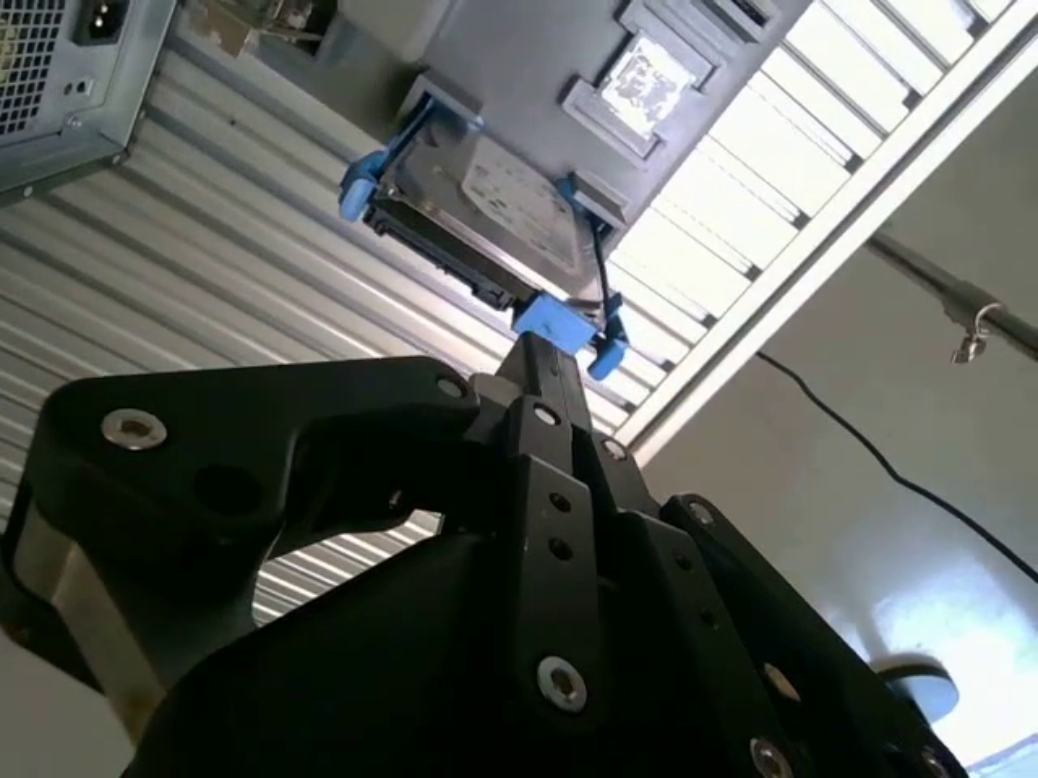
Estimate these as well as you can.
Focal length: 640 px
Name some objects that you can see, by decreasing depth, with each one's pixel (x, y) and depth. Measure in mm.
1. metal pole: [973, 308], 493 mm
2. metal power supply: [75, 75], 295 mm

